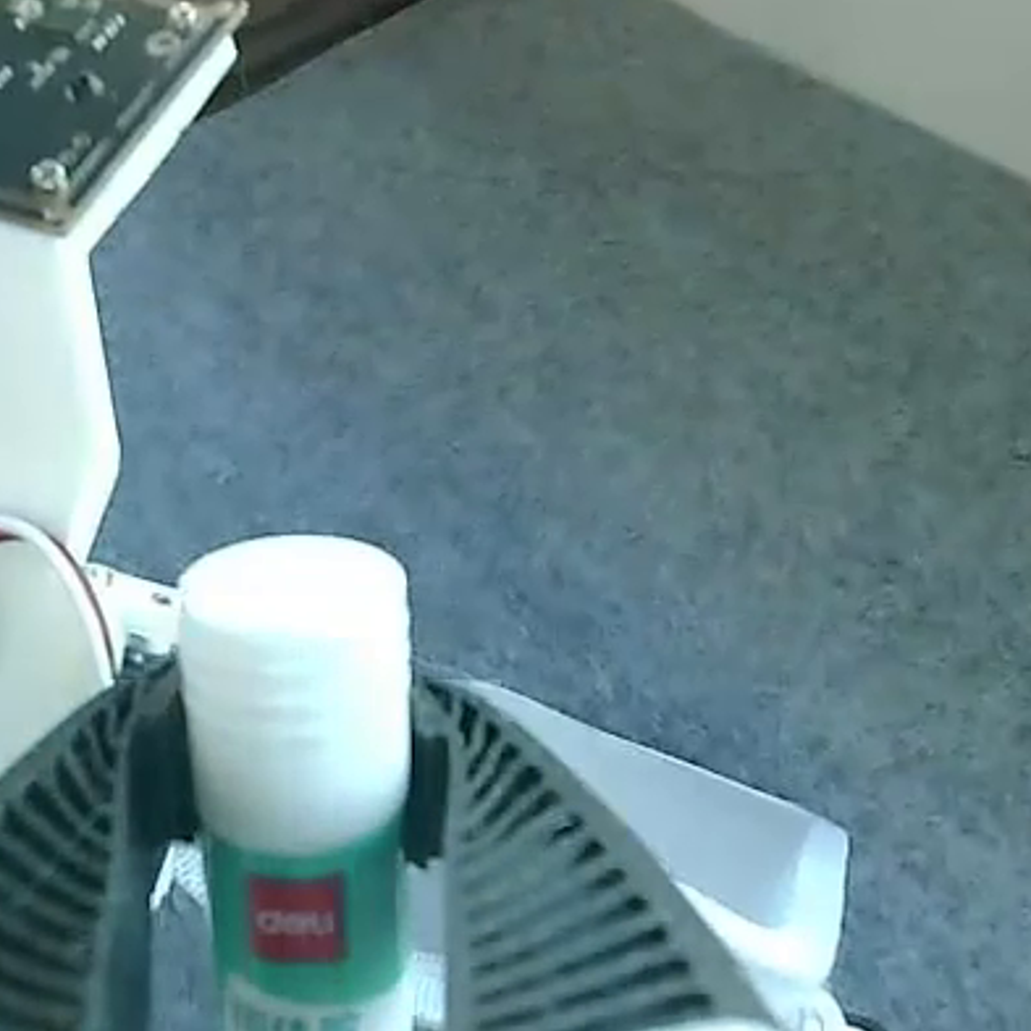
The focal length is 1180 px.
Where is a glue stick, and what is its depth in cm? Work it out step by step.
Location: (295, 620)
Edges: (201, 818), (401, 816)
Size in pixels = sqrt((401 - 201)^2 + (818 - 816)^2) = 200 px
Real size: about 2.0 cm
Depth = focal length * real size / size in pixels = 1180 * 2.0 / 200 = 11.8 cm
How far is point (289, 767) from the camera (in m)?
0.11
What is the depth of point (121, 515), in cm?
48.3
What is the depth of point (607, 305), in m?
0.51
